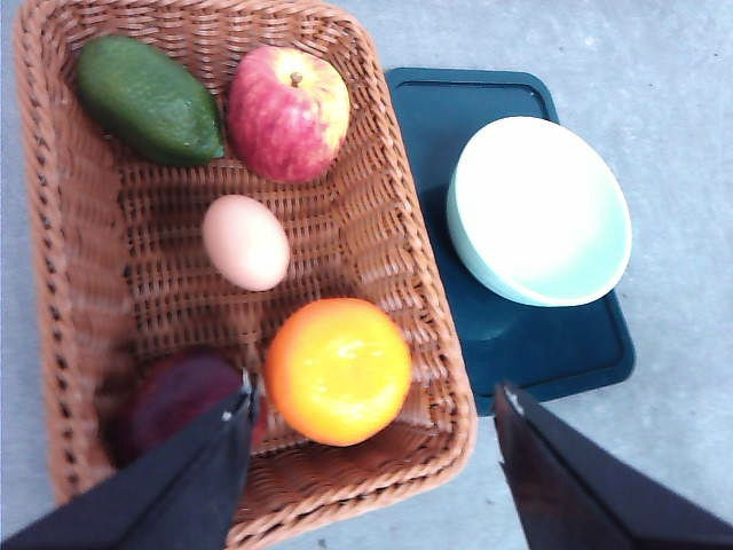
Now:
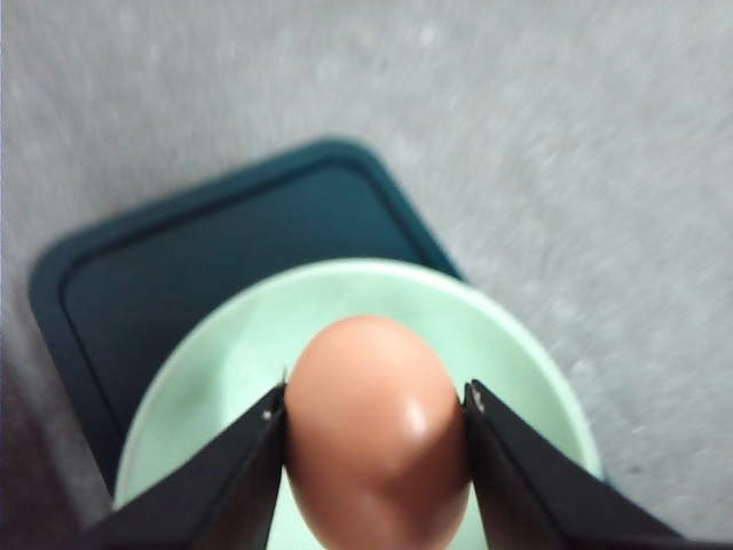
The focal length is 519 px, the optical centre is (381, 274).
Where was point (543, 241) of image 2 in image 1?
[615, 176]
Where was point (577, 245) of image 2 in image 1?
[631, 186]
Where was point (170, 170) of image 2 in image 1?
[444, 57]
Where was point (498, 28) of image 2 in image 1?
[625, 55]
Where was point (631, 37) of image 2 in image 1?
[694, 92]
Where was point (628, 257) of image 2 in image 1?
[654, 203]
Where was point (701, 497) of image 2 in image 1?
[652, 321]
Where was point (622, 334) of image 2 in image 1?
[639, 236]
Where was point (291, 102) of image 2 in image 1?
[508, 48]
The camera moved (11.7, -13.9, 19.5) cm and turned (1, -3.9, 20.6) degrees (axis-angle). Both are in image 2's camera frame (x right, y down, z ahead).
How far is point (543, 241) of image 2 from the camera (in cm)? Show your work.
Same point in image 1: (615, 176)
Lens distortion: small
Corrected for the turn = (615, 176) rotated by (-1, 3.9, -20.6) degrees = (607, 98)
Disparity in y = 98 - 241 = -143 px
Pixels from centre = 98 - 274 = -176 px
Depth = (focal length * move down - pixels from centre * move ahead) / disparity = (519 * (-13.9) - (-176) * 19.5) / (-143) = (-7214.1 - (-3432)) / (-143) = -3782.1 / (-143) = 26.4 cm
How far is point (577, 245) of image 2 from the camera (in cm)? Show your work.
Same point in image 1: (631, 186)
Lens distortion: small
Corrected for the turn = (631, 186) rotated by (-1, 3.9, -20.6) degrees = (627, 101)
Disparity in y = 101 - 245 = -144 px
Pixels from centre = 101 - 274 = -173 px
Depth = (focal length * move down - pixels from centre * move ahead) / disparity = (519 * (-13.9) - (-173) * 19.5) / (-144) = (-7214.1 - (-3373.5)) / (-144) = -3840.6 / (-144) = 26.7 cm
